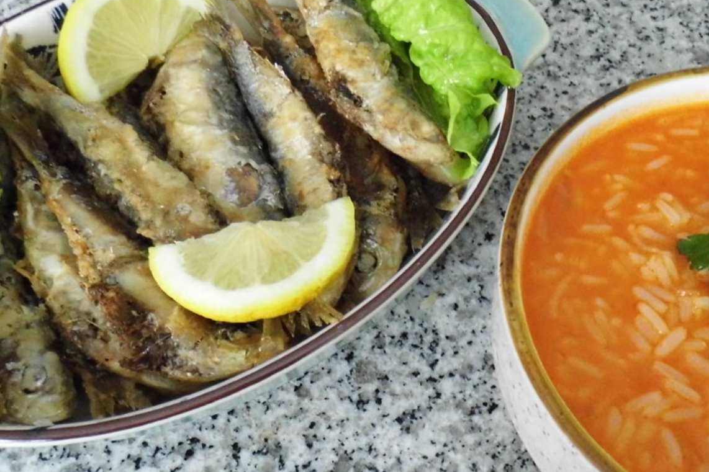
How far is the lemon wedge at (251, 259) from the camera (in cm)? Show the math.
Opposite edges: (153, 279), (356, 231)
Actual size ~ 5.9 cm
Size in pixels = sqrt((356 - 153)**2 + (279 - 231)**2) = 209 px
Focal length ~ 1050 px
Depth = focal length * actual size / size in pixels = 1050 * 5.9 / 209 = 29.6 cm
